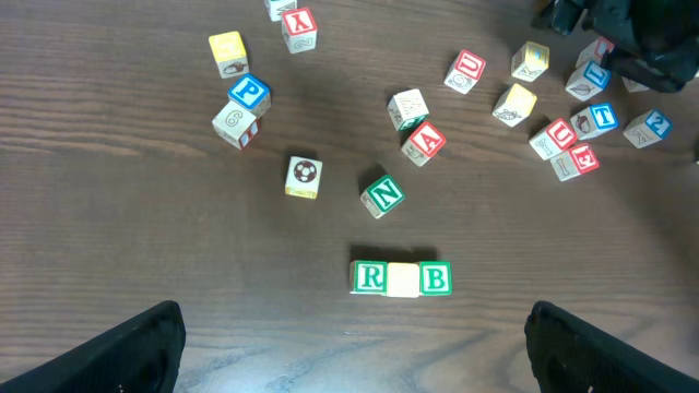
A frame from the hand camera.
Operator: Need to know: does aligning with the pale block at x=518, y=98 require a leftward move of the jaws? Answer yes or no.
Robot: no
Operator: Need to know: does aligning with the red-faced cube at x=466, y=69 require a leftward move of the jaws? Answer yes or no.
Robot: no
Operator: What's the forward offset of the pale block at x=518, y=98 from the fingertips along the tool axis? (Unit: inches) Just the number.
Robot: 12.8
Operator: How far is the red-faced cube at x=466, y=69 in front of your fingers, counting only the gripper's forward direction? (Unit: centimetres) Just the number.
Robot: 33.9
